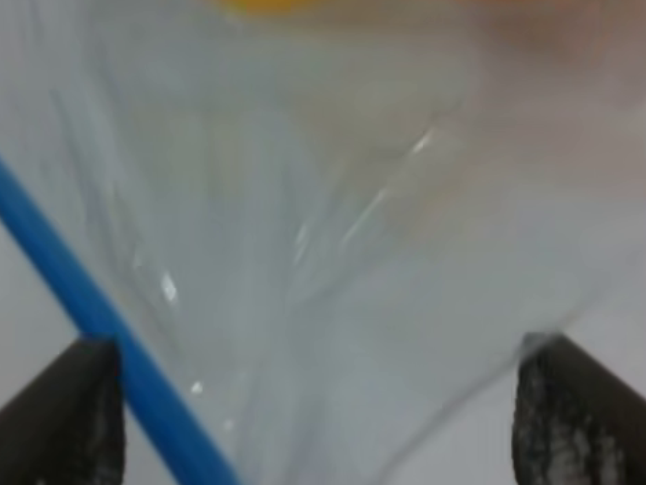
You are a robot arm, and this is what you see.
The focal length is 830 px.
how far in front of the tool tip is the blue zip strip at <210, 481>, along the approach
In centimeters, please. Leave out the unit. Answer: 11.8
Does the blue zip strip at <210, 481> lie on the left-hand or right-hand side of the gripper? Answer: left
